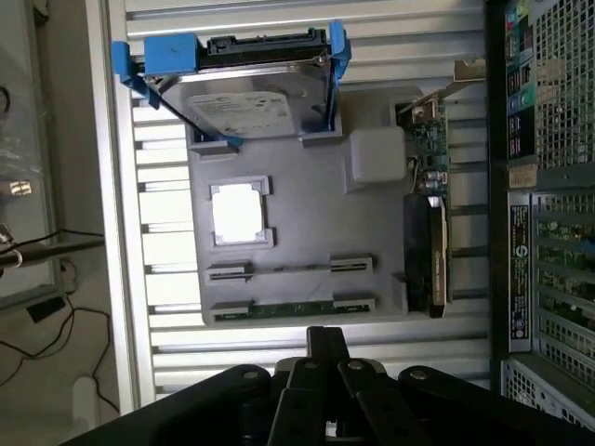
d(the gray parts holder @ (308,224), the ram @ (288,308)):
3.1 in
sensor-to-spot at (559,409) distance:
10.3 in
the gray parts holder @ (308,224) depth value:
13.2 in
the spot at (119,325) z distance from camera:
14.1 in
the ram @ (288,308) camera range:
13.0 in
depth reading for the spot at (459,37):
13.0 in
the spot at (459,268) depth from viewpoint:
13.4 in
